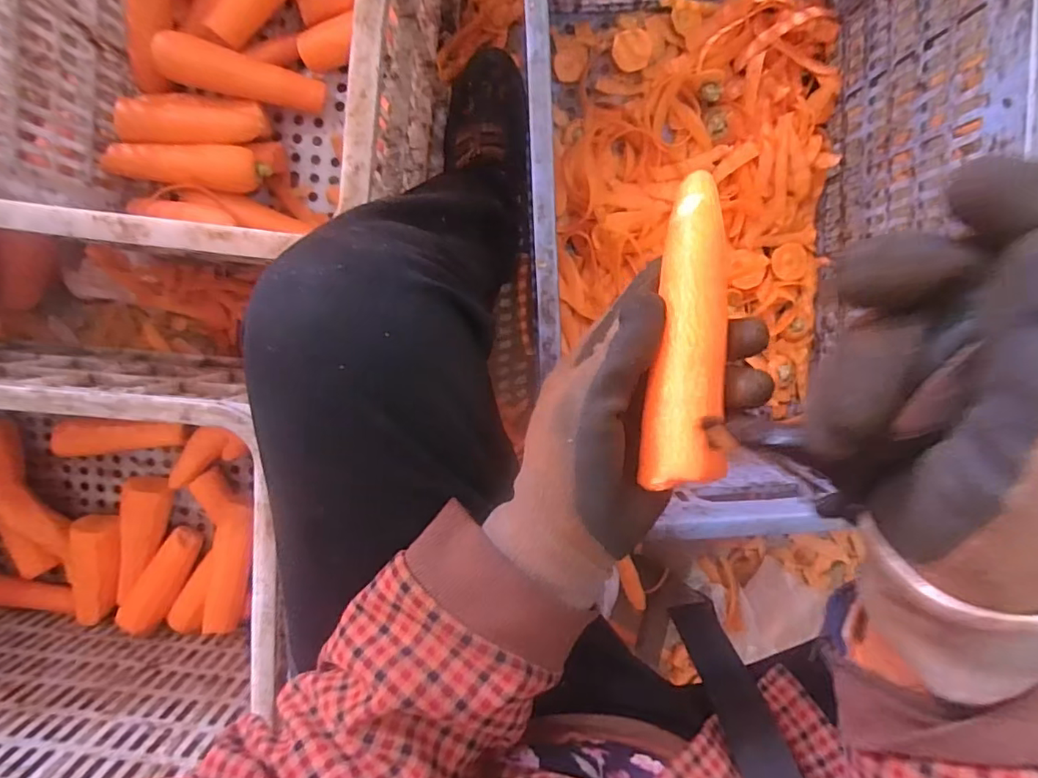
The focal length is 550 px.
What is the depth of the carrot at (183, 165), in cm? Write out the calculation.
Edges: (102, 168), (287, 167)
Actual span ~ 18.9 cm
Span in pixels = sqrt((287 - 102)**2 + (168 - 167)**2) = 185 px
Distance from the camera = focal length * actual span / span in pixels = 550 * 18.9 / 185 = 56.2 cm
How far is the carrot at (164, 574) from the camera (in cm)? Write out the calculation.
Edges: (192, 529), (128, 634)
Actual span ~ 14.6 cm
Span in pixels = sqrt((192 - 128)**2 + (634 - 529)**2) = 123 px
Distance from the camera = focal length * actual span / span in pixels = 550 * 14.6 / 123 = 65.3 cm
